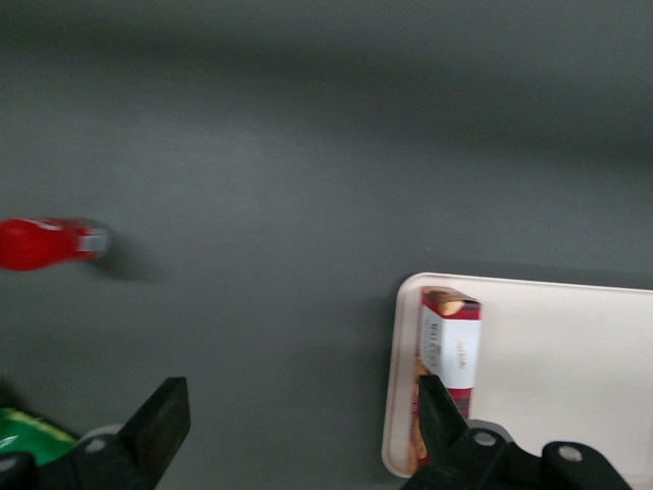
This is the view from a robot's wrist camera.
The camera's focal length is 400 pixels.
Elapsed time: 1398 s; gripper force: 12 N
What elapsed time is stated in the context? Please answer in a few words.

1398 s

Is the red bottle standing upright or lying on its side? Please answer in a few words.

Lying on its side

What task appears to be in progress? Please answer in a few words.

Placing or picking up grocery items

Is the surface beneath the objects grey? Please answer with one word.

Yes

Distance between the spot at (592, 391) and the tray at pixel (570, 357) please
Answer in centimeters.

5.3 centimeters

